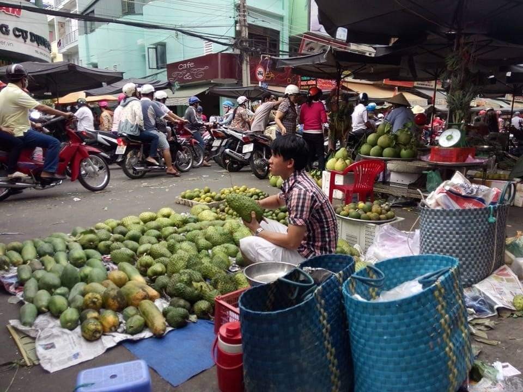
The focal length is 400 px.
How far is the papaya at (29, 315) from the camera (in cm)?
286.7
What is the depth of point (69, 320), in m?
2.785
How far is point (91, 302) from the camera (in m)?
2.889
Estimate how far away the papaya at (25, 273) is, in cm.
344.9
